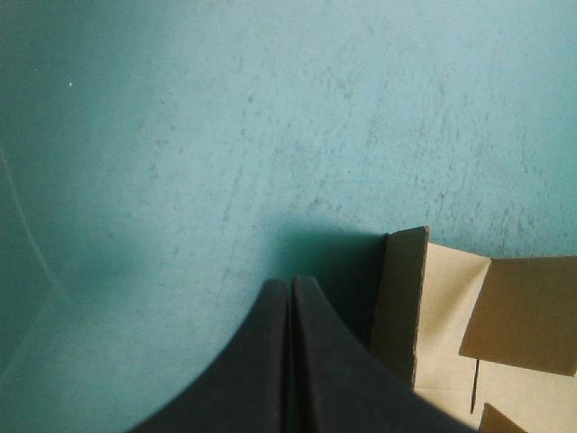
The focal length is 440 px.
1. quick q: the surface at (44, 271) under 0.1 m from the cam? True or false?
False
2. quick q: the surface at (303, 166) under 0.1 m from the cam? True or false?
False
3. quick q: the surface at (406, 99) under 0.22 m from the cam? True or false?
False
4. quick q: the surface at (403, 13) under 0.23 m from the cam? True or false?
False
